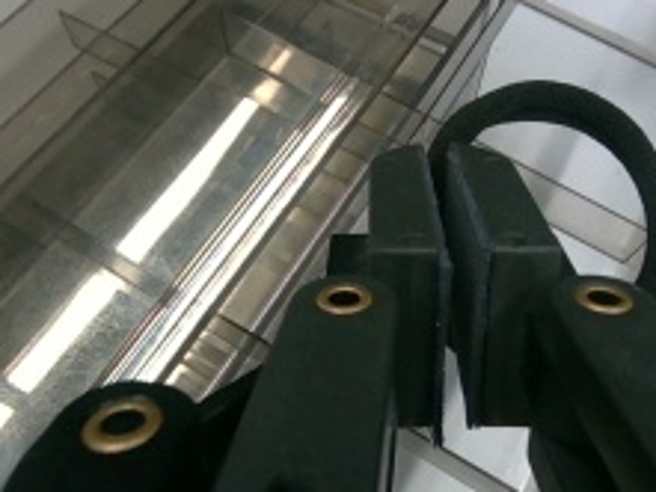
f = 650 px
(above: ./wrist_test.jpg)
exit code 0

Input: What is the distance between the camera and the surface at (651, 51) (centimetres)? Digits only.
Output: 19.4
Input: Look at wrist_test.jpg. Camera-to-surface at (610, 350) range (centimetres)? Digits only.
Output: 6.6
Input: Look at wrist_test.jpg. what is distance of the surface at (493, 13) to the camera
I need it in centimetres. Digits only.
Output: 20.7
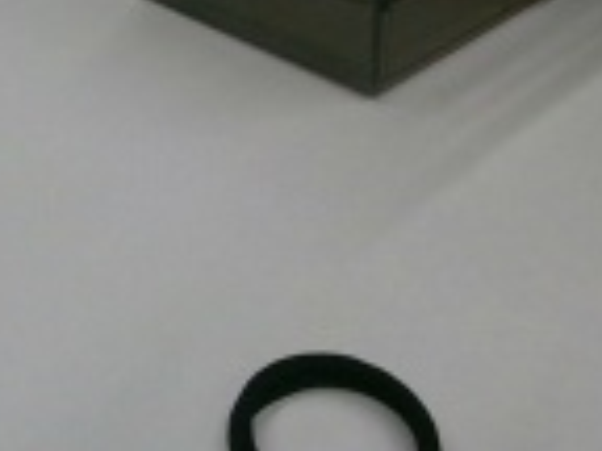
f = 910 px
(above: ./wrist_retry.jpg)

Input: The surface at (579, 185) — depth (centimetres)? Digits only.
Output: 28.3
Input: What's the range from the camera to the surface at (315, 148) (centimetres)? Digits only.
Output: 30.1
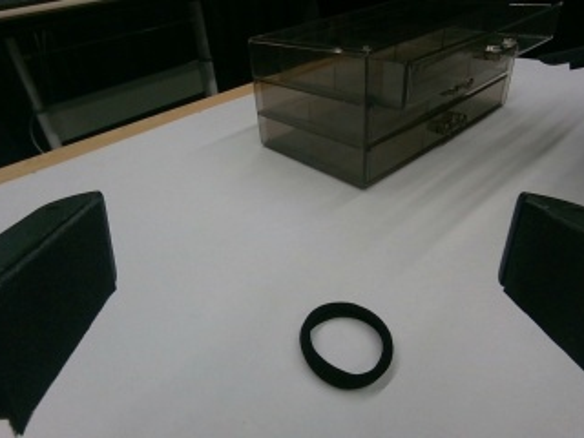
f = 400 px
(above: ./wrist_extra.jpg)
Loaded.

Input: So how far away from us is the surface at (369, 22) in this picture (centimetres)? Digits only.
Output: 41.9
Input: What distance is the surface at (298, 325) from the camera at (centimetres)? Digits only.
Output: 21.4
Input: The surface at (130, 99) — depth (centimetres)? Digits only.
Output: 168.4
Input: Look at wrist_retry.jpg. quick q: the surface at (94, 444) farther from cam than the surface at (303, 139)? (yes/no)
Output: No.
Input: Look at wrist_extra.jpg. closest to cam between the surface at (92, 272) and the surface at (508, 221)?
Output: surface at (92, 272)
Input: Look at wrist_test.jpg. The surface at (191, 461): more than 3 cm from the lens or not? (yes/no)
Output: Yes.
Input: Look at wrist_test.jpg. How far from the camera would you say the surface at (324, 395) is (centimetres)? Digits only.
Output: 6.3
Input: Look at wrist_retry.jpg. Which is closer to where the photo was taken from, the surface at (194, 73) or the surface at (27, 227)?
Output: surface at (27, 227)
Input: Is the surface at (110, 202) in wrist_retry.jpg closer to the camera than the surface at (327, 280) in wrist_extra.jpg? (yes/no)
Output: No.
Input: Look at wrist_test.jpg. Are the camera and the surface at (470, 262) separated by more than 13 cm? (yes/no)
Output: No.
